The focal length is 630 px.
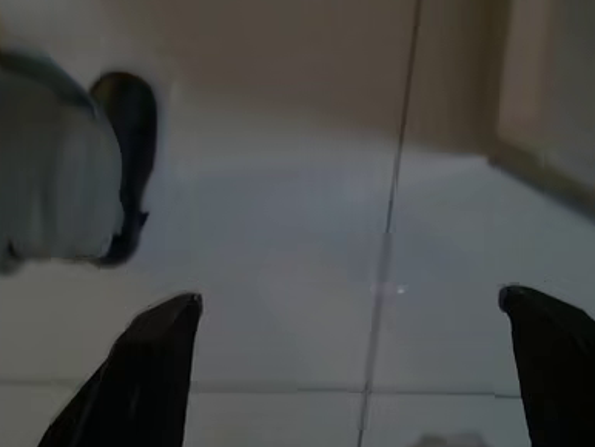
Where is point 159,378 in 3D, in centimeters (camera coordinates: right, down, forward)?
(-1.9, 2.2, 8.9)

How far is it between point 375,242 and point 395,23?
0.754 feet

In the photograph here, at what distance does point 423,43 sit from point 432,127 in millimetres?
85

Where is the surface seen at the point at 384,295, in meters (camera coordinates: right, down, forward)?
(0.098, 0.079, 0.702)

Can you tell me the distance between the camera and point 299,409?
2.423 ft

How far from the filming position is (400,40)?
60.8cm

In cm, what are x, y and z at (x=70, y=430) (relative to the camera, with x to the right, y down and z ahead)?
(-2.8, 2.5, 7.7)

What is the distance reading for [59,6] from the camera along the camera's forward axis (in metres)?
0.57

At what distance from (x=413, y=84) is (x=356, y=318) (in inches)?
10.47

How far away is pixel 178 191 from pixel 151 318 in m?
0.55

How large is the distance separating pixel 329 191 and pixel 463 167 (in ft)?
0.47

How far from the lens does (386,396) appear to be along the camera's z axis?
2.426ft

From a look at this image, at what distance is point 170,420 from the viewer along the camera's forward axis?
0.309ft

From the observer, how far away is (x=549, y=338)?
9.5cm

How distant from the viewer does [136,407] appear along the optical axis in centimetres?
8.1

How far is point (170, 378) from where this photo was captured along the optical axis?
93 mm

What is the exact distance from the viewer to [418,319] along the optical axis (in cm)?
71.4
